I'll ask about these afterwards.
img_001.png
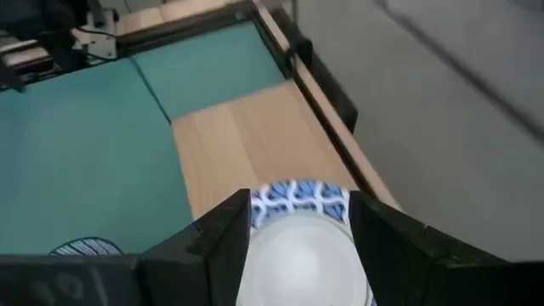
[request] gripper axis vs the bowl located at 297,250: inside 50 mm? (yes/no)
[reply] no
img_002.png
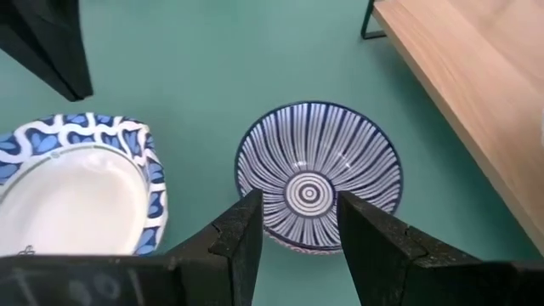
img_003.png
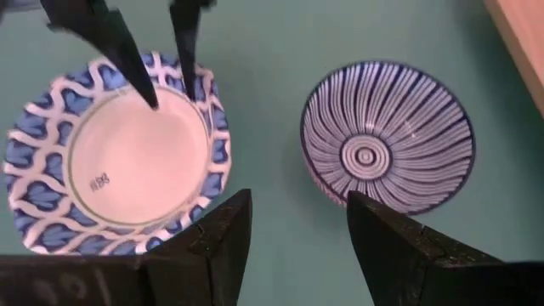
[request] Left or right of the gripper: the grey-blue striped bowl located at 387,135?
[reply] right
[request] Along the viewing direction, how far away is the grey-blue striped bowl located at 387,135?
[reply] 243 mm
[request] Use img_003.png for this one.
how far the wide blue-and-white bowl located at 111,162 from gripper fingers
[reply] 217 mm
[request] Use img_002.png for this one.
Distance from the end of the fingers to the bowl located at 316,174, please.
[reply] 145 mm
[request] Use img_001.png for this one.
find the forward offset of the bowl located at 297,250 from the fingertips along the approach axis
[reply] 122 mm
